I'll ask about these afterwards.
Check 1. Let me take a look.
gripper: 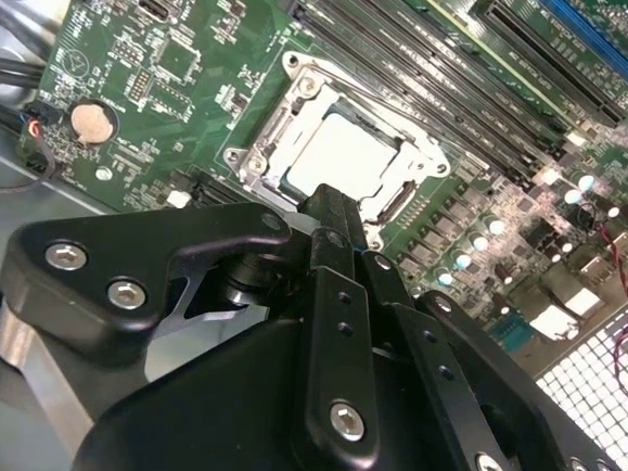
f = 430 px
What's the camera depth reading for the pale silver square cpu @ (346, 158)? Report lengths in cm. approximately 21.8 centimetres
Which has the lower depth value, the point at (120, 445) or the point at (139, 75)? the point at (120, 445)
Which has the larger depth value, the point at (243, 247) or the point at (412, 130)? the point at (412, 130)
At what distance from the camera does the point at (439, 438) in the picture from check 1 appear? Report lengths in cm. approximately 7.0 centimetres
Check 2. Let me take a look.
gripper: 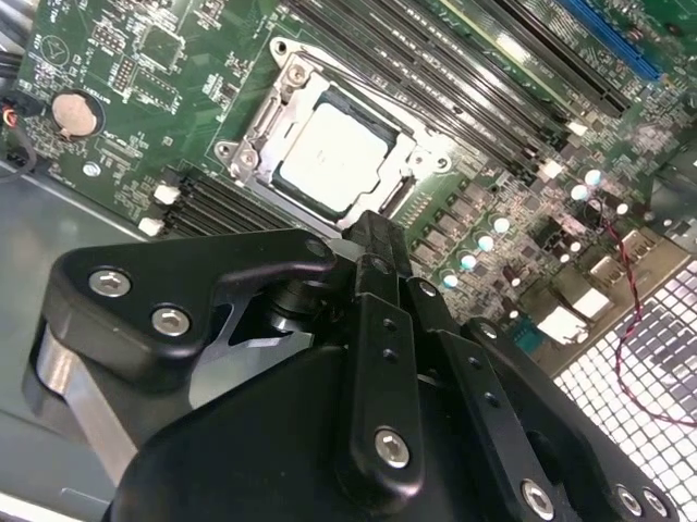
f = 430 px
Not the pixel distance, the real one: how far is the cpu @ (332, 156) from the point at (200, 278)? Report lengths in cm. approximately 14.1 centimetres
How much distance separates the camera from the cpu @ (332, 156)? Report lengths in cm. approximately 21.0 centimetres
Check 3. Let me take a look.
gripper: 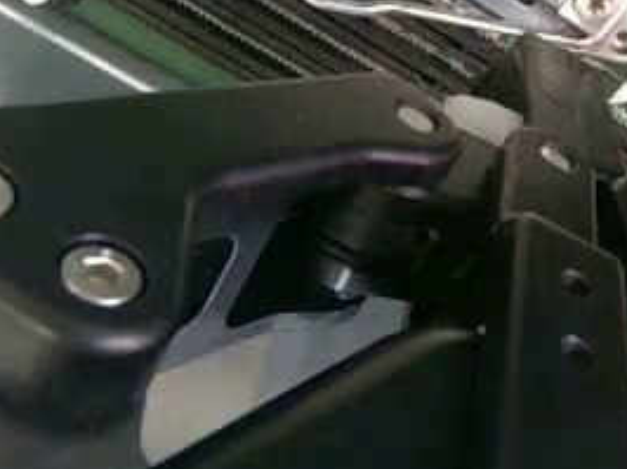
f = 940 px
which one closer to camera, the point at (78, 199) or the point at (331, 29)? the point at (78, 199)
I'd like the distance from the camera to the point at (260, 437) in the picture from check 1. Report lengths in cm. approximately 6.2 centimetres
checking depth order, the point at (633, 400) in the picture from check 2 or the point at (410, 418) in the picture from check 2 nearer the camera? the point at (410, 418) in the picture from check 2
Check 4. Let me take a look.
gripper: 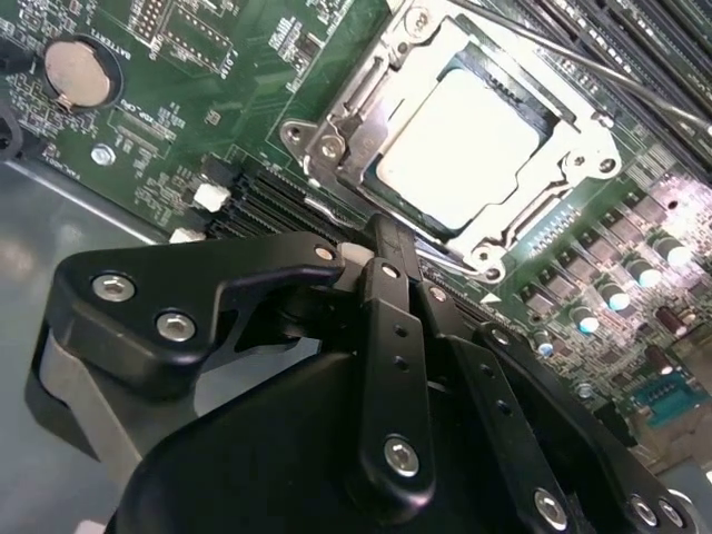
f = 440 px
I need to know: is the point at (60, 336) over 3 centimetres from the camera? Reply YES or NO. YES
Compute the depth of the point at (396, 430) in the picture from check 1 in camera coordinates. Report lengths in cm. approximately 7.4 centimetres
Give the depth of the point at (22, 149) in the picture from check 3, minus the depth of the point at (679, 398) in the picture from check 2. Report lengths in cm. -9.6 centimetres
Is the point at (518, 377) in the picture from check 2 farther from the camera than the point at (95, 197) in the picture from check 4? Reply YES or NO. NO
